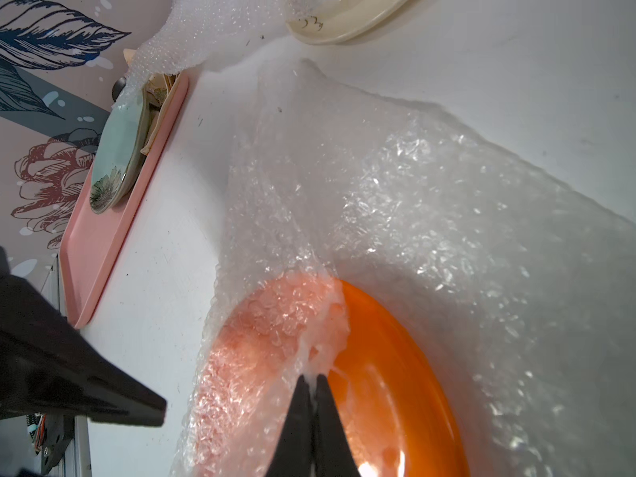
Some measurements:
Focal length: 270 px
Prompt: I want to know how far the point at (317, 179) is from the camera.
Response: 17.8 cm

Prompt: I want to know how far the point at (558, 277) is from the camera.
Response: 10.0 cm

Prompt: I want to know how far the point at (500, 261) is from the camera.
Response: 11.1 cm

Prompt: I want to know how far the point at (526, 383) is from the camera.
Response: 9.9 cm

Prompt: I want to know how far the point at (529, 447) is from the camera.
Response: 9.6 cm

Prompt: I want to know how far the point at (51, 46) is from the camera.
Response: 43.4 cm

